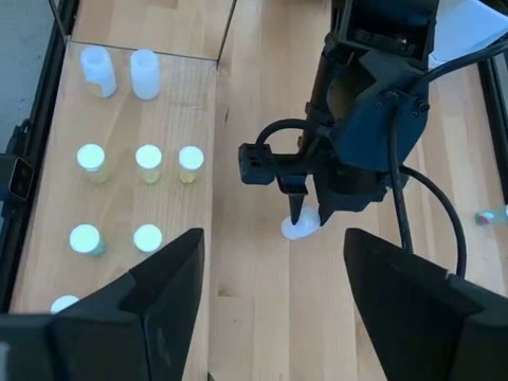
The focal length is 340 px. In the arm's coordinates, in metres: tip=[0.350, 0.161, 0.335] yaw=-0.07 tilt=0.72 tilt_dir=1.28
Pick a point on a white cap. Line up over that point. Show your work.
White cap: pixel (147, 238)
Going straight down, the gripper lands at: (194, 294)
Offset right in the picture: about -0.054 m
Offset up in the picture: about 0.047 m
Picture right, in the arm's axes = (cos(yaw), sin(yaw)) = (cos(-0.07), sin(-0.07)) = (0.998, -0.070)
Picture up, in the arm's axes = (-sin(yaw), cos(yaw)) = (0.070, 0.998)
Move = offset right * picture right + offset up * picture up = -0.054 * (0.998, -0.070) + 0.047 * (0.070, 0.998) = (-0.051, 0.051) m
Goal = tip + move = (0.350, 0.161) + (-0.051, 0.051) = (0.299, 0.212) m
Length of the move = sqrt((-0.051)^2 + 0.051^2) = 0.072 m
Lined up before moving (within 0.02 m)? 0.072 >= 0.02, so no
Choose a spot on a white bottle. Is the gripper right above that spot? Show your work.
White bottle: pixel (145, 67)
Going straight down, the gripper lands at: (194, 294)
Offset right in the picture: about -0.073 m
Offset up in the picture: about 0.241 m
Picture right, in the arm's axes = (cos(yaw), sin(yaw)) = (cos(-0.07), sin(-0.07)) = (0.998, -0.070)
Picture up, in the arm's axes = (-sin(yaw), cos(yaw)) = (0.070, 0.998)
Move = offset right * picture right + offset up * picture up = -0.073 * (0.998, -0.070) + 0.241 * (0.070, 0.998) = (-0.056, 0.246) m
Goal = tip + move = (0.350, 0.161) + (-0.056, 0.246) = (0.294, 0.407) m
Length of the move = sqrt((-0.056)^2 + 0.246^2) = 0.252 m
Lined up (within 0.02 m)? 0.252 >= 0.02, so no
